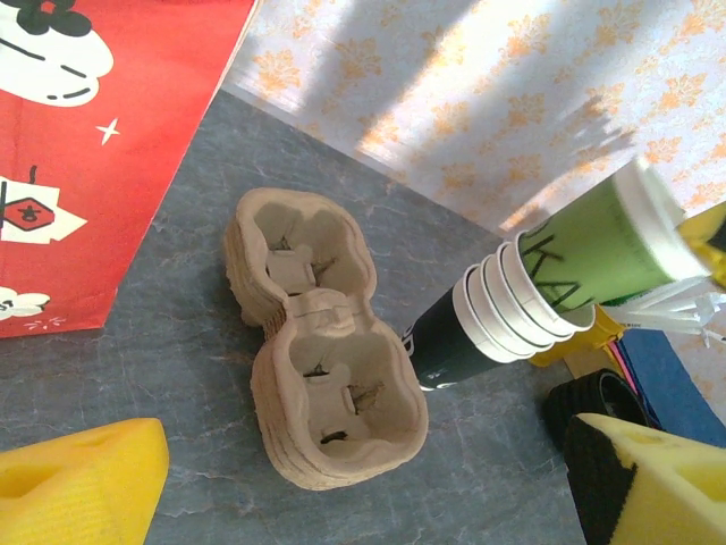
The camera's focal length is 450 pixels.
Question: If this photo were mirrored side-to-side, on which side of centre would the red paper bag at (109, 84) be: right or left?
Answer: right

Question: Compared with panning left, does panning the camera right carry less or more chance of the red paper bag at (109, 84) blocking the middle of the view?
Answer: less

